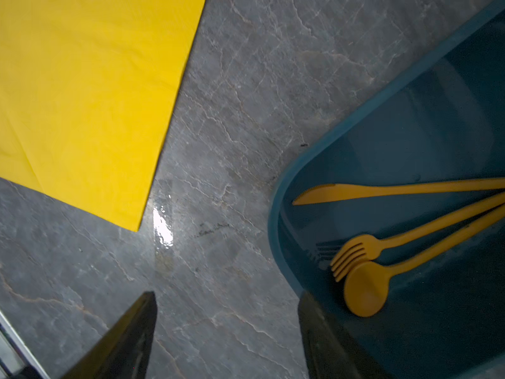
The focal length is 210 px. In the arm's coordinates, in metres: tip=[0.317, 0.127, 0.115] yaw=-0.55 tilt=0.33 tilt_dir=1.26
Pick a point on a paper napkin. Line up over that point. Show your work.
Paper napkin: pixel (64, 98)
Going straight down, the gripper lands at: (233, 223)
Error right in the picture ≈ -0.151 m
Error up in the picture ≈ 0.105 m
Picture right, in the arm's axes = (cos(yaw), sin(yaw)) = (cos(-0.55), sin(-0.55)) = (0.853, -0.523)
Picture up, in the arm's axes = (-sin(yaw), cos(yaw)) = (0.523, 0.853)
Move = error right × picture right + error up × picture up = -0.151 × (0.853, -0.523) + 0.105 × (0.523, 0.853) = (-0.074, 0.169) m
New position = tip + move = (0.317, 0.127) + (-0.074, 0.169) = (0.243, 0.296) m
Distance to move = √((-0.074)² + 0.169²) = 0.184 m
Already lined up (within 0.02 m)? 0.184 ≥ 0.02, so no
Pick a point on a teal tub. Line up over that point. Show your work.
Teal tub: pixel (444, 114)
Going straight down, the gripper lands at: (233, 223)
Error right in the picture ≈ 0.166 m
Error up in the picture ≈ 0.089 m
Picture right, in the arm's axes = (cos(yaw), sin(yaw)) = (cos(-0.55), sin(-0.55)) = (0.853, -0.523)
Picture up, in the arm's axes = (-sin(yaw), cos(yaw)) = (0.523, 0.853)
Move = error right × picture right + error up × picture up = 0.166 × (0.853, -0.523) + 0.089 × (0.523, 0.853) = (0.188, -0.011) m
New position = tip + move = (0.317, 0.127) + (0.188, -0.011) = (0.505, 0.116) m
Distance to move = √(0.188² + (-0.011)²) = 0.188 m
Already lined up (within 0.02 m)? 0.188 ≥ 0.02, so no
